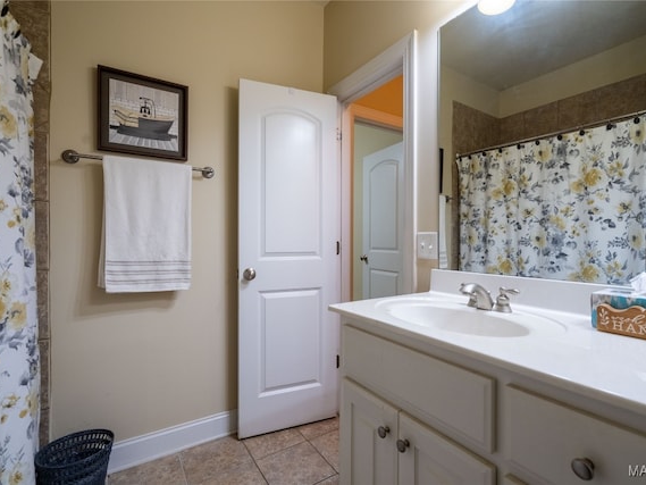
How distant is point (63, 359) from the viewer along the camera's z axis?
1450mm

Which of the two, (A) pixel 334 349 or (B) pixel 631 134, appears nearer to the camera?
(B) pixel 631 134

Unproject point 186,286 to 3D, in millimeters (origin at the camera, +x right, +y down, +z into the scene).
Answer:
(-654, 214, 1589)

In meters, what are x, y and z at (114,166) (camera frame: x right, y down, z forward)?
(-0.91, -0.33, 1.46)

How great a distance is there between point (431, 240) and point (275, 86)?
1.20 metres

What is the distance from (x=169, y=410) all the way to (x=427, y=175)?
1692mm

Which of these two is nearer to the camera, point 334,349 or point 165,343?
point 165,343

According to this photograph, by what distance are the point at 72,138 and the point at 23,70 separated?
0.28 m

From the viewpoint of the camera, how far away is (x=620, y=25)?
2.88ft

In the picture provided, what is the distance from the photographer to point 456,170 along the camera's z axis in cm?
129

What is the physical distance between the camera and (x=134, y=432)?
5.18ft

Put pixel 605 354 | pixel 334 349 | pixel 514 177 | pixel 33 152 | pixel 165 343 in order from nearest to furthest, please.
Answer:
pixel 605 354
pixel 514 177
pixel 33 152
pixel 165 343
pixel 334 349

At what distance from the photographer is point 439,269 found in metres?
1.32

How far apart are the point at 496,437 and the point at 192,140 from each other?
68.4 inches

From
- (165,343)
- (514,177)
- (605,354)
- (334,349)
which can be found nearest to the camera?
(605,354)

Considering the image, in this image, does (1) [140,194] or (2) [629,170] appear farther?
(1) [140,194]

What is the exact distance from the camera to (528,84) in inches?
42.8

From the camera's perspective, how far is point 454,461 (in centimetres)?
68

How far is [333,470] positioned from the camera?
1468 mm

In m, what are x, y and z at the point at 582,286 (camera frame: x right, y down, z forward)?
(0.76, 0.13, 0.91)

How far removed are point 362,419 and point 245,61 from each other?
1.87 meters

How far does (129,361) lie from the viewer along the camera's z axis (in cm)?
158

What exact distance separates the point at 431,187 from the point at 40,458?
1921 millimetres
